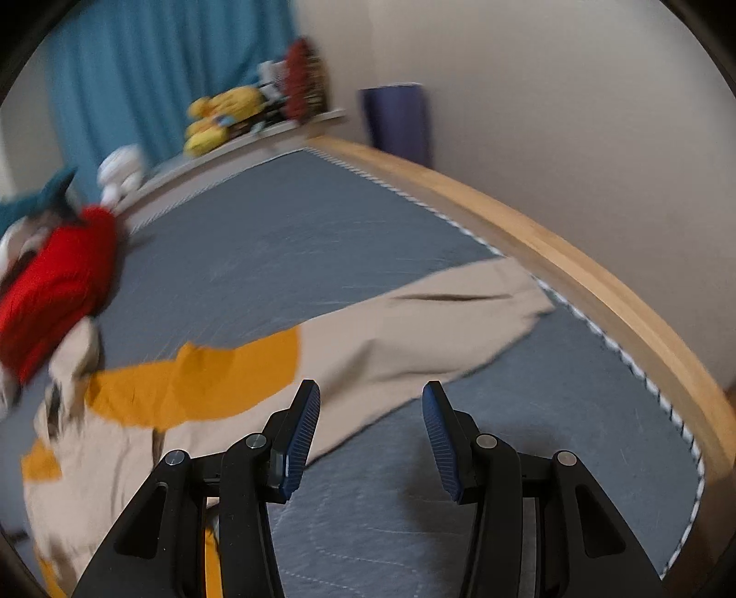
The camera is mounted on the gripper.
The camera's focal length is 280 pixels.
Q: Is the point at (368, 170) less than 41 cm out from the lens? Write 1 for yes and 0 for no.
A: 0
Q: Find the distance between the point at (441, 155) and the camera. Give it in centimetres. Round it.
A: I'd say 92 cm.
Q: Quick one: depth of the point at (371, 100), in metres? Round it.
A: Close to 0.79 m.
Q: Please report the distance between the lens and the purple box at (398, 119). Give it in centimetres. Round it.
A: Estimated at 82 cm.
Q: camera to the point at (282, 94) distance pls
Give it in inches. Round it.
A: Estimated at 35 in.
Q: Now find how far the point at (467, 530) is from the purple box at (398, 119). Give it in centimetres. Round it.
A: About 107 cm, straight-line.
